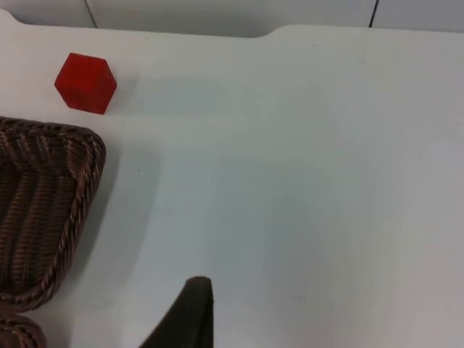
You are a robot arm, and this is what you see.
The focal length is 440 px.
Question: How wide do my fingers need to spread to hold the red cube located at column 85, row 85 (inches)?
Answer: 2.7 in

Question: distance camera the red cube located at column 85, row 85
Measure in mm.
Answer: 522 mm

